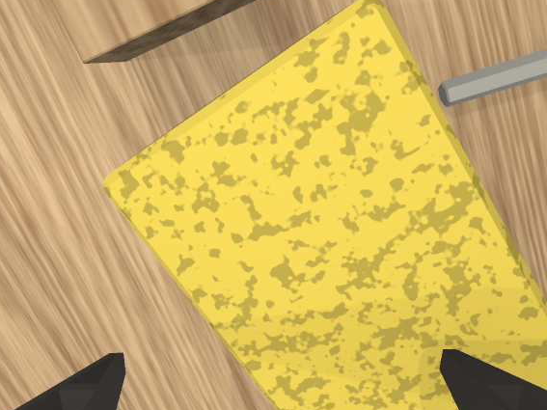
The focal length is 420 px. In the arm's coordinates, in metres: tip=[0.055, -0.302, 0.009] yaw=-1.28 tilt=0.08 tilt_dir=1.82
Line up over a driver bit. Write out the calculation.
Driver bit: at (494, 78)
Where the gripper would land: (282, 340)
Offset right in the image ≈ 0.052 m
Offset up in the image ≈ 0.060 m
Image right, in the arm's axes = (cos(yaw), sin(yaw)) = (cos(-1.28), sin(-1.28)) = (0.287, -0.958)
Image up, in the arm's axes = (-sin(yaw), cos(yaw)) = (0.958, 0.287)
Move = offset right × image right + offset up × image up = 0.052 × (0.287, -0.958) + 0.060 × (0.958, 0.287) = (0.072, -0.033) m
Target = tip + move = (0.055, -0.302) + (0.072, -0.033) = (0.127, -0.335) m
Length of the move = √(0.072² + (-0.033)²) = 0.079 m
Lined up before the move (within 0.02 m)? 0.079 ≥ 0.02, so no
